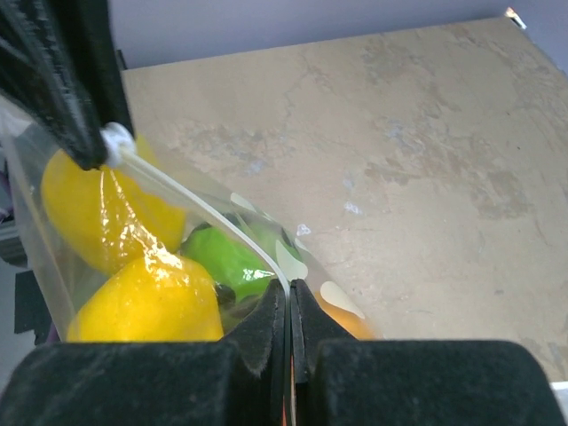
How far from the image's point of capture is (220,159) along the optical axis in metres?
0.508

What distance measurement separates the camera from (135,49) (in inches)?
23.78

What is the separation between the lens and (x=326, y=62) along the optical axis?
0.621m

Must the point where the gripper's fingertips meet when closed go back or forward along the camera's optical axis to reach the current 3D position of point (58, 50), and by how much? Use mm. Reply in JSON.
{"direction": "back", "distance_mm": 30}

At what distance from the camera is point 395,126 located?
21.83 inches

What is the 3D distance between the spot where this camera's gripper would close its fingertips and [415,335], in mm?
302

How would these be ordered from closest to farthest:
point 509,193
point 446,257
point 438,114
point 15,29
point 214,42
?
1. point 15,29
2. point 446,257
3. point 509,193
4. point 438,114
5. point 214,42

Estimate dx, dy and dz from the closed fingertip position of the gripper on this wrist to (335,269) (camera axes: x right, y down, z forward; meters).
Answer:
(0.056, 0.036, 0.286)

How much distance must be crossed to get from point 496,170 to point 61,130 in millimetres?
536

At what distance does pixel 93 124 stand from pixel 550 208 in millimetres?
549

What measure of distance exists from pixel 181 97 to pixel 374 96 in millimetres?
287

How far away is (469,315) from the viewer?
412 millimetres

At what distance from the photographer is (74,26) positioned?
0.123 m

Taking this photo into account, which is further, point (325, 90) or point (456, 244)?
point (325, 90)

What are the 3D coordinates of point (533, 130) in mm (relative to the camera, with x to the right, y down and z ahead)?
(374, -123, 565)

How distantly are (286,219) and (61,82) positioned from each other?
0.354 m

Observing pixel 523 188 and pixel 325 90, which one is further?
pixel 325 90

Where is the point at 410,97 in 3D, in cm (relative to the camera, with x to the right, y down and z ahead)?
(19.4, -17.8, 58.8)

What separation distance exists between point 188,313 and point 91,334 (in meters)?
0.038

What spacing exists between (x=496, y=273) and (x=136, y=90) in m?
0.541

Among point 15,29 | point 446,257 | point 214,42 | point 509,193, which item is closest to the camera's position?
point 15,29

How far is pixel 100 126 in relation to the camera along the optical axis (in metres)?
0.137

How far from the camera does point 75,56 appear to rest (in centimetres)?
12.8

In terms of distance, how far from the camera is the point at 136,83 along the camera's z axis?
1.886ft

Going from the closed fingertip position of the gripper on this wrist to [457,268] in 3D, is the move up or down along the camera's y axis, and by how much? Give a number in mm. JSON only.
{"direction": "down", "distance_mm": 36}

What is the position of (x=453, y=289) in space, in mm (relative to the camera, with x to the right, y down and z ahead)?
(190, 87, 427)

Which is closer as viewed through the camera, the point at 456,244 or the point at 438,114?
the point at 456,244
